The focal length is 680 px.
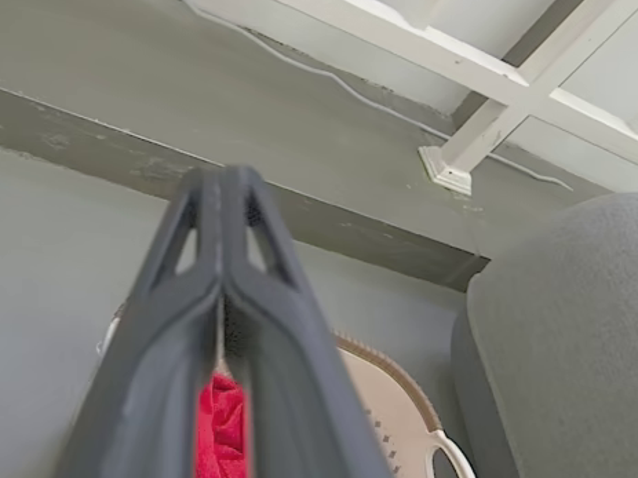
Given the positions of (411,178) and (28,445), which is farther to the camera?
(411,178)

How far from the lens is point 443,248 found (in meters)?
0.92

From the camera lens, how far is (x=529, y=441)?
2.167 ft

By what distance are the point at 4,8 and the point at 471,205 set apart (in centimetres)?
68.3

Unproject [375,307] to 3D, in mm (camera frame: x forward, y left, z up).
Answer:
(866, -65, -82)

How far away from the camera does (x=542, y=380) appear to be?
0.67 meters

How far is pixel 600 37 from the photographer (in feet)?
2.87

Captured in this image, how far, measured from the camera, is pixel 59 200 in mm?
675

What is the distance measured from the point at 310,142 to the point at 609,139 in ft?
1.41

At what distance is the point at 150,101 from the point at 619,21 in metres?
0.58

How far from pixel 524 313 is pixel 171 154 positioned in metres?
0.39

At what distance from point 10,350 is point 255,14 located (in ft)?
2.13

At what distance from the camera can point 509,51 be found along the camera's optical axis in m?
1.19

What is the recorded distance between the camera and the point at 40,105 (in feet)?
2.10

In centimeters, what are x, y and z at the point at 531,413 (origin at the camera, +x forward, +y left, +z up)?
(66.9, -18.6, -15.4)

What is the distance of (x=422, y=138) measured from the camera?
3.517 ft

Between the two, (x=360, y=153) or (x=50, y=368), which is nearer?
(x=50, y=368)

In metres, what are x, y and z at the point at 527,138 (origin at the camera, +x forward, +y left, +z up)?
(1.212, -0.349, 0.175)

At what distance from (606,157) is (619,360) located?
755 mm

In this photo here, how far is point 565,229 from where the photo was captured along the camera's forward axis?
0.72 m
